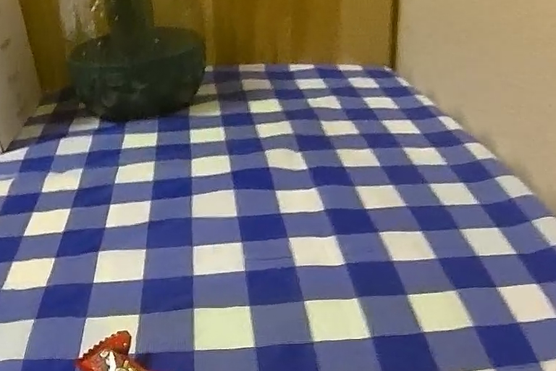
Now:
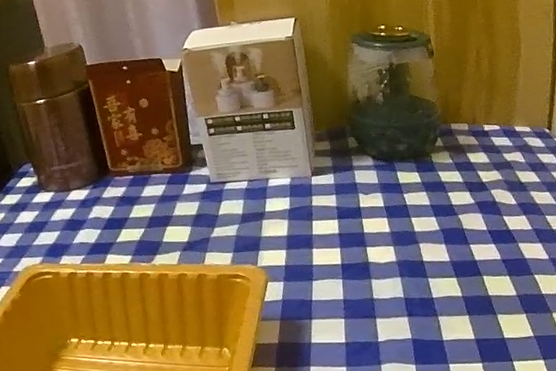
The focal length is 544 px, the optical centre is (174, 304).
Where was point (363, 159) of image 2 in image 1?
[86, 121]
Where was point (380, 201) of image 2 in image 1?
[76, 180]
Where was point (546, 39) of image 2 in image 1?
out of view
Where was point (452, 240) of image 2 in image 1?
[162, 239]
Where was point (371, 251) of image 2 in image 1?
[13, 270]
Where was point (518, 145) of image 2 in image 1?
[337, 87]
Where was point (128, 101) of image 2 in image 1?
out of view
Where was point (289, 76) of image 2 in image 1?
out of view
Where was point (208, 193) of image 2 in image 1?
out of view
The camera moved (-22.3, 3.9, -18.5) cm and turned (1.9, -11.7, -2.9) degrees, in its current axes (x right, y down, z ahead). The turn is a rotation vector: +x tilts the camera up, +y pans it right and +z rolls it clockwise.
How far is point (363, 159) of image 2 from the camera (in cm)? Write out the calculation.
In image 1: (86, 121)
Lens distortion: too large to triangulate
Depth by eye ≈ 67.4 cm
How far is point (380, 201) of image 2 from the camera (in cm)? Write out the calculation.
In image 1: (76, 180)
Lens distortion: too large to triangulate
Depth by eye ≈ 58.2 cm
